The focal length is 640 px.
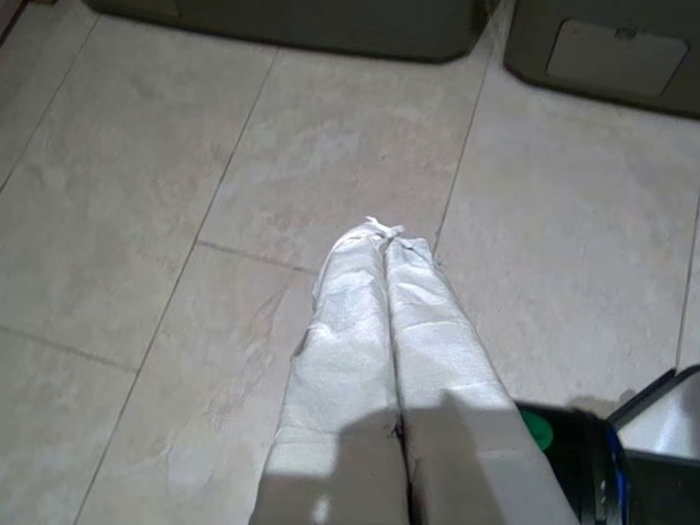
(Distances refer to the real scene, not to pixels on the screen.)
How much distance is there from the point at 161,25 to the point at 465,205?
1.976ft

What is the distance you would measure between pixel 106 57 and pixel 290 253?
49.1 cm

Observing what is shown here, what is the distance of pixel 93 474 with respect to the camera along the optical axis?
79.8 cm

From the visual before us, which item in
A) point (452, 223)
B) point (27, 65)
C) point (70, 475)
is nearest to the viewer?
point (70, 475)

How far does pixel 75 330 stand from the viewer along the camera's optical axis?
882 mm

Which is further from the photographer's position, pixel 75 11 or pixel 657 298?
pixel 75 11

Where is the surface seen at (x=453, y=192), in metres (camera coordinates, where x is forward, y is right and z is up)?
(0.931, 0.148, 0.100)

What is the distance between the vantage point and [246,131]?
99.3cm

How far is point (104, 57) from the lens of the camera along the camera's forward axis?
106.7 cm

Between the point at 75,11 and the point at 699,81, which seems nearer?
the point at 699,81

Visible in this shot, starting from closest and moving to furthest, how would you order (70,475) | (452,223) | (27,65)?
1. (70,475)
2. (452,223)
3. (27,65)

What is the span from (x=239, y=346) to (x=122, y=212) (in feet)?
0.943

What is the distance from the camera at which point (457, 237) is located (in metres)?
0.903

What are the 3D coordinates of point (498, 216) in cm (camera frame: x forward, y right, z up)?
(91.1, 20.8, 6.3)

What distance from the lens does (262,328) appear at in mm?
865

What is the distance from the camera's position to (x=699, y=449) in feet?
1.736

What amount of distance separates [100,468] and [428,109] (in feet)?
2.282

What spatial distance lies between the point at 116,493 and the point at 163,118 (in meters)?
0.572

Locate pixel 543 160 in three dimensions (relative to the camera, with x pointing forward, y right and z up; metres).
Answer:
(0.943, 0.280, 0.148)

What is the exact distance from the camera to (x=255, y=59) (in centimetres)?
104.7

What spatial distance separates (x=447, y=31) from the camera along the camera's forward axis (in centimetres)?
95.4

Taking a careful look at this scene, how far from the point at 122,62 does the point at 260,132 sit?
0.285 m
